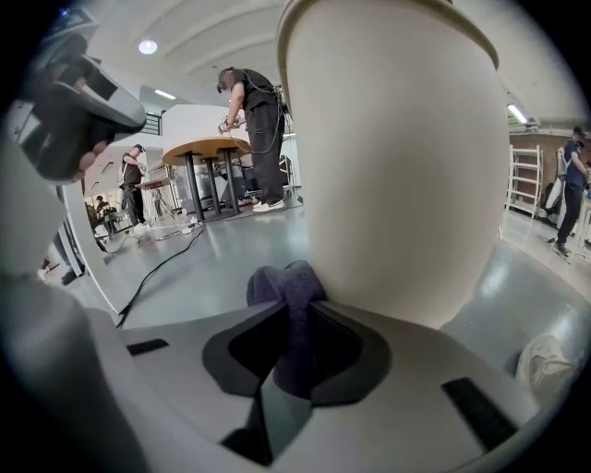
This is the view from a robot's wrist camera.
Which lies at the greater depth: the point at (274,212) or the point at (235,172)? point at (235,172)
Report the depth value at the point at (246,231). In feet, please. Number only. 2.8
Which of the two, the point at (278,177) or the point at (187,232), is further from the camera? point at (278,177)
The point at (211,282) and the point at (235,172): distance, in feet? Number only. 6.5
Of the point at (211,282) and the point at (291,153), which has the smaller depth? point at (211,282)
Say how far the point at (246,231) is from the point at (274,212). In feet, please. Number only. 1.7
